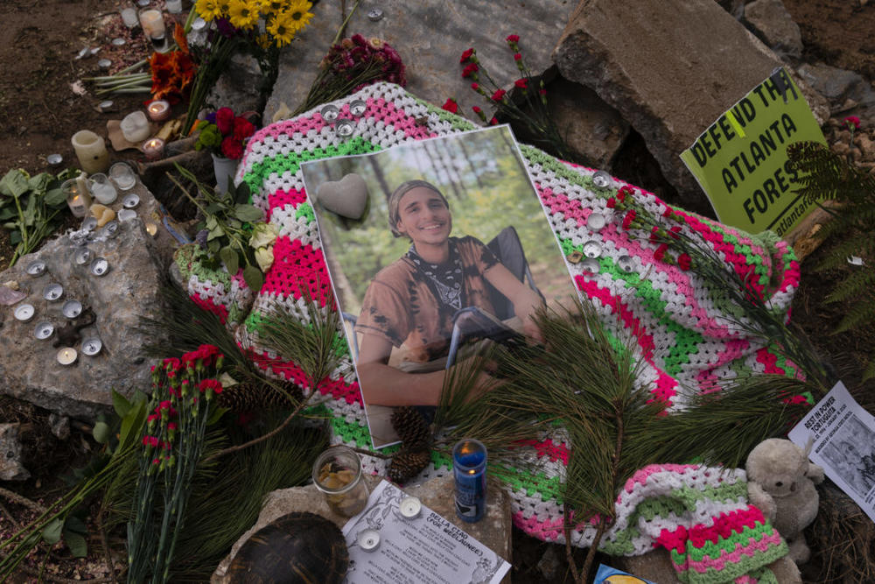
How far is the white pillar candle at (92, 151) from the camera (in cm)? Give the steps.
Opposite edges: (83, 129), (101, 172)
True size ≈ 16.3 cm
Size in the image = √((101 - 83)² + (172 - 129)²) = 47 px
Focal length ≈ 690 px
Depth = focal length · true size / size in the image = 690 · 16.3 / 47 = 239.3 cm
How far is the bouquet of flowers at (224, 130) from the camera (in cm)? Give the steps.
Opposite edges: (196, 124), (245, 146)
True size ≈ 16.2 cm
Size in the image = √((245 - 196)² + (146 - 124)²) = 54 px
Depth = focal length · true size / size in the image = 690 · 16.2 / 54 = 207.0 cm
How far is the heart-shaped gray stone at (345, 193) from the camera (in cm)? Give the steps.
Opposite edges: (316, 196), (368, 196)
True size ≈ 13.6 cm
Size in the image = 368 - 316 = 52 px
Depth = focal length · true size / size in the image = 690 · 13.6 / 52 = 180.5 cm
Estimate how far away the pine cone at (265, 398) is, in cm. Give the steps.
Opposite edges: (217, 398), (303, 392)
True size ≈ 20.0 cm
Size in the image = √((303 - 217)² + (398 - 392)²) = 86 px
Depth = focal length · true size / size in the image = 690 · 20.0 / 86 = 160.5 cm
